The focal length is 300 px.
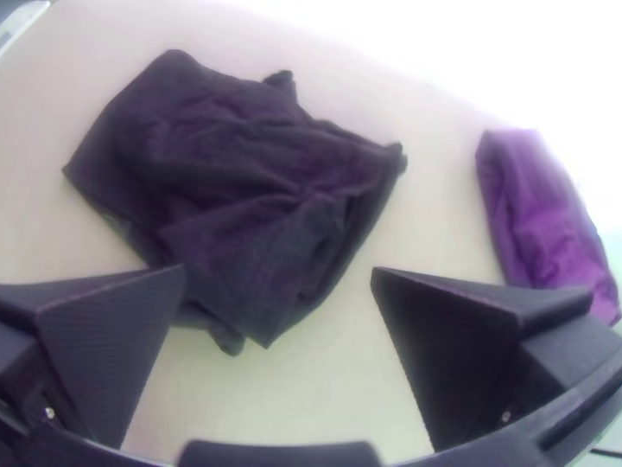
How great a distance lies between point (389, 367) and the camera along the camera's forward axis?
23.6 cm

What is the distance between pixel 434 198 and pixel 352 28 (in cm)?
26.4

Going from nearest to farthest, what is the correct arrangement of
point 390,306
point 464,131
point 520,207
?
point 390,306
point 520,207
point 464,131

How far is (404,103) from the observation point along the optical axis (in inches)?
12.15

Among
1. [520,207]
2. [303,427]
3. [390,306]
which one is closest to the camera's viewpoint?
[390,306]

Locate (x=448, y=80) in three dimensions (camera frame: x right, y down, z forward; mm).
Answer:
(190, -195, 327)

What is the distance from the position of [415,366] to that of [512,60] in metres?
0.54

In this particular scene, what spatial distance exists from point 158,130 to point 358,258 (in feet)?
0.73

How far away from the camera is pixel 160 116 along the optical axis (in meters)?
0.25

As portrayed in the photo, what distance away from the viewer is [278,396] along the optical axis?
223 millimetres

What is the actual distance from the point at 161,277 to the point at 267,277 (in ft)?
0.28

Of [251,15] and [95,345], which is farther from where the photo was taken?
[251,15]

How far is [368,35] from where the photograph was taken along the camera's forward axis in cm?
33.8

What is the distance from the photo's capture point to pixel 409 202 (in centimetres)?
27.6

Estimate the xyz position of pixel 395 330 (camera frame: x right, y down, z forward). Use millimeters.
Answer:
(28, 32, 91)

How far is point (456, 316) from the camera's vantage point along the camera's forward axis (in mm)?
62

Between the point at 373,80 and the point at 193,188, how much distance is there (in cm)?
24.0

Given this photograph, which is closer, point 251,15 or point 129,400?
point 129,400

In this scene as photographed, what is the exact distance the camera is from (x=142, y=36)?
12.43 inches

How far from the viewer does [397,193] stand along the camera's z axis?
10.93 inches

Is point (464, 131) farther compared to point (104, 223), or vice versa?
point (464, 131)

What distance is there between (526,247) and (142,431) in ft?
1.33

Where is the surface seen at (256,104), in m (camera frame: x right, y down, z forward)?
(-0.049, -0.118, 0.251)
